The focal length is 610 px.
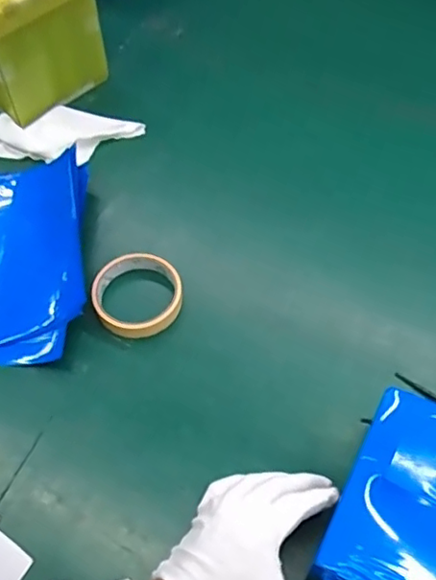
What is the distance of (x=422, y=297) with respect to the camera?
23.49 inches

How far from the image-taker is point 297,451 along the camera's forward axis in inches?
20.15

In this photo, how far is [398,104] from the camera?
2.439 feet

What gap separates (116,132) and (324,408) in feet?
1.316

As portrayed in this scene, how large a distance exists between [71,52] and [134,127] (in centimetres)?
11.8

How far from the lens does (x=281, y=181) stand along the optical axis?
683 mm

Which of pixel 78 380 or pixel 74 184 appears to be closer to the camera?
pixel 78 380

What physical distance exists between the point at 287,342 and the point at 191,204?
0.648 ft

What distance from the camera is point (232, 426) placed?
0.526 metres

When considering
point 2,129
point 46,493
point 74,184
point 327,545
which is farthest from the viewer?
point 2,129

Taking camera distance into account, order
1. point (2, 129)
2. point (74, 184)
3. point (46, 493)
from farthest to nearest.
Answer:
point (2, 129)
point (74, 184)
point (46, 493)

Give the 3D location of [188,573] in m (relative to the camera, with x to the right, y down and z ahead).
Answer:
(-0.020, 0.192, 0.401)

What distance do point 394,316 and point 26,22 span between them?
489 mm

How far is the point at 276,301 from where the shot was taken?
23.50 inches

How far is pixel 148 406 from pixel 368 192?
13.04 inches

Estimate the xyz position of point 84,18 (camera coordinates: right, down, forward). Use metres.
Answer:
(-0.154, -0.310, 0.703)

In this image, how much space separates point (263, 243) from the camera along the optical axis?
0.641 meters

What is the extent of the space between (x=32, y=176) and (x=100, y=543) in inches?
14.06

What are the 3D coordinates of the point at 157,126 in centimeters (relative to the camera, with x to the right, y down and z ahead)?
(-7.1, -19.3, 72.5)

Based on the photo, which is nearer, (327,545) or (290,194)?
(327,545)

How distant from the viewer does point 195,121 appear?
73.1cm

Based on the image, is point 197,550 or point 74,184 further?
point 74,184

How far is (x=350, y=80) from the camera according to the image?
2.479 feet
